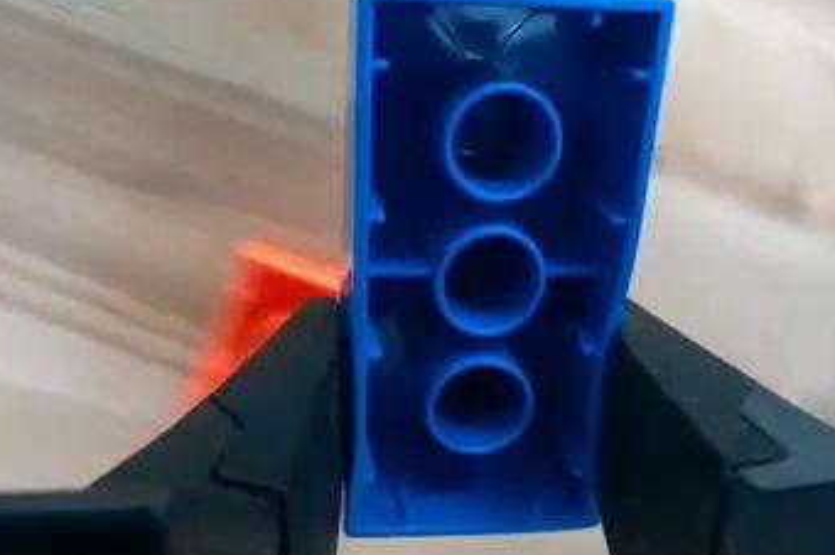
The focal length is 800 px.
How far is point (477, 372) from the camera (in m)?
0.10
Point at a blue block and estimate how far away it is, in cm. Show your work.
Location: (509, 77)
Opposite edges: (355, 257), (630, 269)
Size in the image = sqrt((630 - 355)^2 + (269 - 257)^2) = 275 px
True size: about 3.0 cm
Distance = focal length * true size / size in the image = 800 * 3.0 / 275 = 8.7 cm
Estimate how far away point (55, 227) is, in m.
0.17
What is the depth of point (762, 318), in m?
0.19
